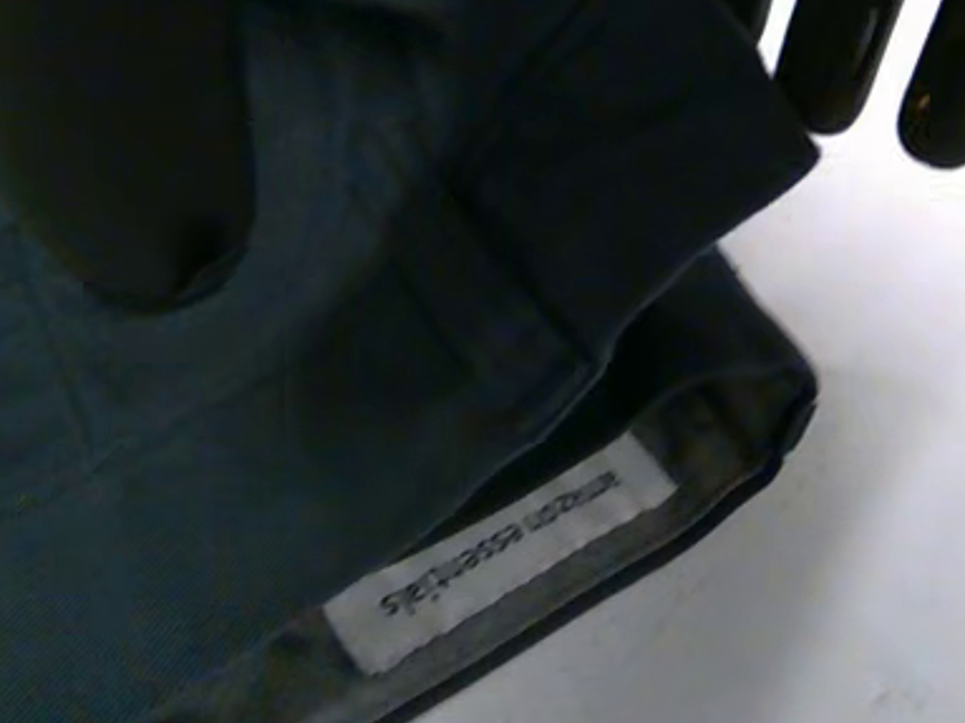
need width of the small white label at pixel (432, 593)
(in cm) That'd be about 1.5 centimetres.
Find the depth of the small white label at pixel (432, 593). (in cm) Its depth is about 18.9 centimetres.
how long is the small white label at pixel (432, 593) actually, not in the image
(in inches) I'd say 2.9 inches.
